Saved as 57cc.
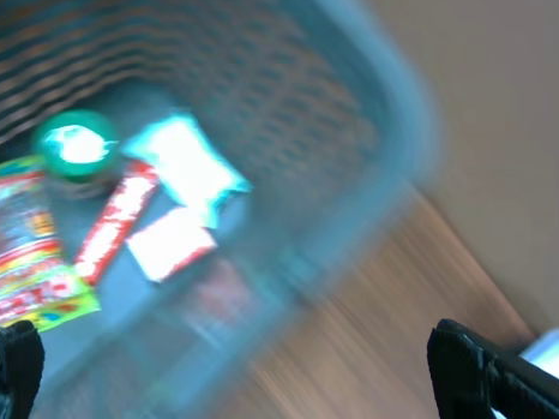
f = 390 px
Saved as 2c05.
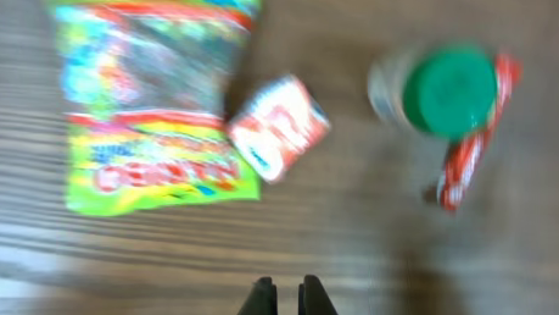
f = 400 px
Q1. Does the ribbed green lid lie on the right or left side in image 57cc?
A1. left

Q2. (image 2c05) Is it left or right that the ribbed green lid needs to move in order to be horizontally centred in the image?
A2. left

